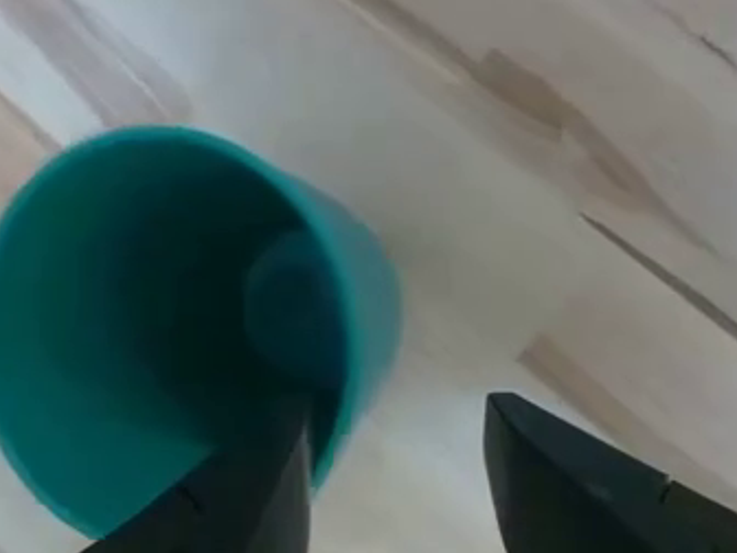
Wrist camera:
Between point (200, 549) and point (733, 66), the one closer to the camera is point (200, 549).
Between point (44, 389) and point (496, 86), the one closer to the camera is point (44, 389).
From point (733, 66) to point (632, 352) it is 3.2 inches.
